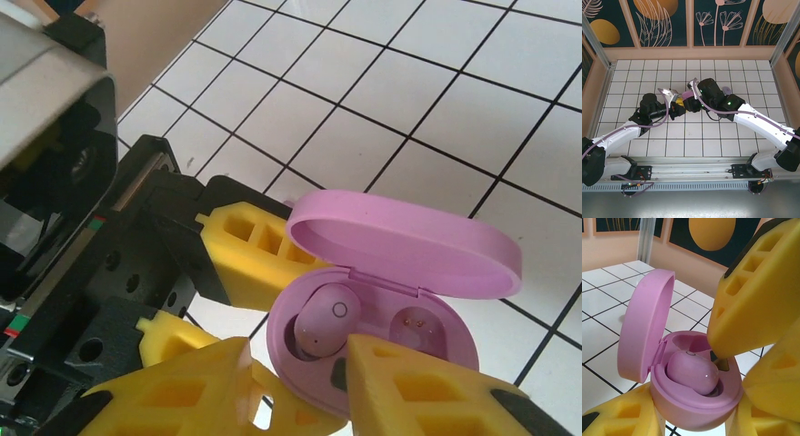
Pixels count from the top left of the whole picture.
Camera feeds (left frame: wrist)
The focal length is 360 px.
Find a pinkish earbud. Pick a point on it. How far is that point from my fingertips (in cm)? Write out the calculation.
Where the fingertips would meet: pixel (298, 354), depth ≈ 9.3 cm
Pinkish earbud: pixel (320, 325), depth ≈ 10.1 cm
Forward = object depth − fingertip depth = 10.1 − 9.3 = 0.8 cm
Right of the fingertips ≈ 0.6 cm
Down from the fingertips ≈ -0.5 cm
Straight-line distance = √(forward² + right² + down²) = √(0.8² + 0.6² + (-0.5)²) = 1.1 cm
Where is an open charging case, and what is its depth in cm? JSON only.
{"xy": [452, 350], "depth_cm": 9.8}
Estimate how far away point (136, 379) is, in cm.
6.8
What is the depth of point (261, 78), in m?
0.498
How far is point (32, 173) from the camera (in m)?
0.069
